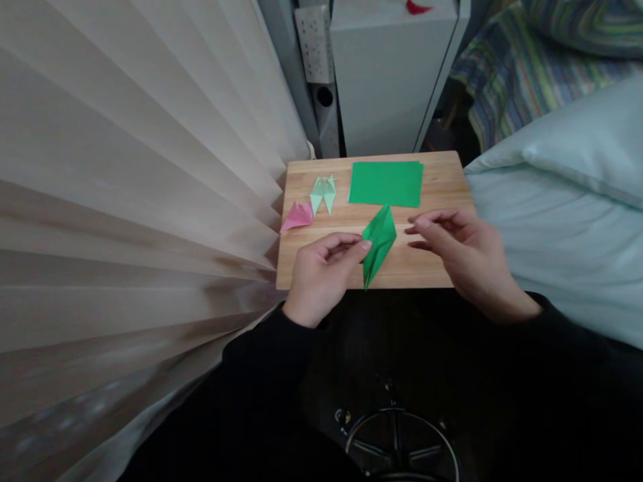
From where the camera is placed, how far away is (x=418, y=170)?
1.479 feet

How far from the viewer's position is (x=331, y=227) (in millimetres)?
441

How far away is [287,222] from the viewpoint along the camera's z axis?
0.454 metres

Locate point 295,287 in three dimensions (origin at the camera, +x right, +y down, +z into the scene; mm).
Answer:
(-24, 59, 207)

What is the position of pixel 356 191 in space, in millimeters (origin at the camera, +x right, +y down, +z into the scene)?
(79, -145, 465)

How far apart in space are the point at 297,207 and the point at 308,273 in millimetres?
262

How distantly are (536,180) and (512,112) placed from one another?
322 mm

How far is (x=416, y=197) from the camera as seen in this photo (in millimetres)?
431

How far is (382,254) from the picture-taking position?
0.230 m

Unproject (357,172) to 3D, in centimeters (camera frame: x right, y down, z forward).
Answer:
(8.4, -21.3, 48.9)

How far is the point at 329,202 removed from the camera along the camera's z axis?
466 mm

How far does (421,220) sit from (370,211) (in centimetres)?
24.2

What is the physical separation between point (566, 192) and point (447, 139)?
38.92 inches

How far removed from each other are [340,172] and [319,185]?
0.079 meters

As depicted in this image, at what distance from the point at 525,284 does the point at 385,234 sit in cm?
30.4

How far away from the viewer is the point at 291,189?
50.5 centimetres

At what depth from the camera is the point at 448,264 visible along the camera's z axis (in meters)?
0.187

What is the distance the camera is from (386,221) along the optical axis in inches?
8.63
